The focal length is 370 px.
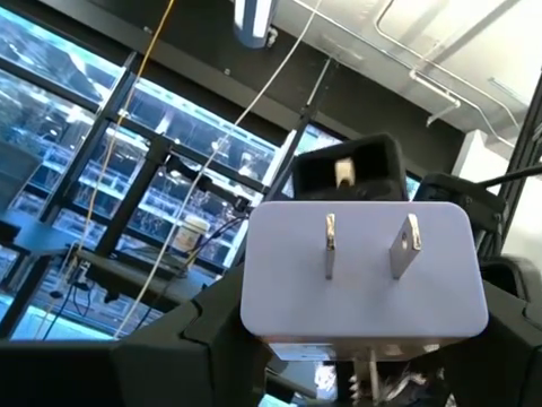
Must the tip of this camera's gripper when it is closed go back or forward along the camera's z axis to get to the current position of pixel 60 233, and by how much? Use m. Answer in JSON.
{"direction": "forward", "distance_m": 2.199}

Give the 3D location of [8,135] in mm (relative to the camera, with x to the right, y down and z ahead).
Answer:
(-2215, -580, 3349)

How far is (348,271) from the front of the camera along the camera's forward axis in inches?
3.01

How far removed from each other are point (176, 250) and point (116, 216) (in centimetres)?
35.8

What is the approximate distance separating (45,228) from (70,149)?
1406mm

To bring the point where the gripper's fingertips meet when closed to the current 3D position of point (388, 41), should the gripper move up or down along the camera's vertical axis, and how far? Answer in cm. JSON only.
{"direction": "up", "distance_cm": 145.8}

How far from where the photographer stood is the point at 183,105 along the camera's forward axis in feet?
11.76

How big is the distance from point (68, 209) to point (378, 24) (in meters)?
3.16

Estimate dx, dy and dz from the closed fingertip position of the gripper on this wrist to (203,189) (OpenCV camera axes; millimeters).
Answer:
(-252, -69, 1202)

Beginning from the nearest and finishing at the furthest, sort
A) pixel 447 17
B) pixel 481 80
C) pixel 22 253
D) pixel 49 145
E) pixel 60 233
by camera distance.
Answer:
pixel 22 253, pixel 60 233, pixel 447 17, pixel 481 80, pixel 49 145

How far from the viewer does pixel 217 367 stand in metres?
0.07

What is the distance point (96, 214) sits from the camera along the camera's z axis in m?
3.45

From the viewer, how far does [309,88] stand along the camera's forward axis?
3.61m

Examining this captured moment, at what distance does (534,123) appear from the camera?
71.3cm

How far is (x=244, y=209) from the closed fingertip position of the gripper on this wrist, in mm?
1231

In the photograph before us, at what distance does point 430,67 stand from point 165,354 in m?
3.70

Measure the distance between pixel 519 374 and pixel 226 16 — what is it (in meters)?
3.89

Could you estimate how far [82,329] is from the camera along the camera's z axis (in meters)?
2.92

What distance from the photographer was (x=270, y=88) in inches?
140.04

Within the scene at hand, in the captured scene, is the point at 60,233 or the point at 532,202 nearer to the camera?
the point at 60,233

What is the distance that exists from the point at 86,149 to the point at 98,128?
22.0 centimetres

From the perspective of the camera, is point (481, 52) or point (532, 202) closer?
point (481, 52)

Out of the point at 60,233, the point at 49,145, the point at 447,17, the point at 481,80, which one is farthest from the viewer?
the point at 49,145

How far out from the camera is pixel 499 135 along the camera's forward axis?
355.9 cm

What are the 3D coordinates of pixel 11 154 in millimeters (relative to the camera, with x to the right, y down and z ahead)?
(-1849, -352, 2828)

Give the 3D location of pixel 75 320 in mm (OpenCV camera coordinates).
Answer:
(-1488, 897, 2949)

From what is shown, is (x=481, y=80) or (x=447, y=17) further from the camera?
(x=481, y=80)
